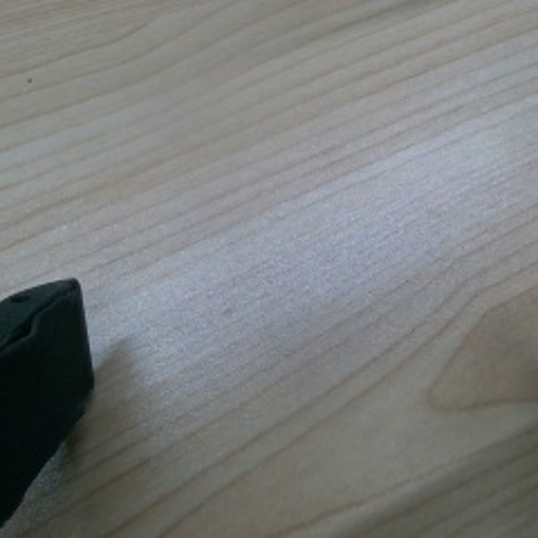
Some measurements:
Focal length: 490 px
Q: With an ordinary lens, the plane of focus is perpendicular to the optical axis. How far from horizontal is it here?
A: 25°
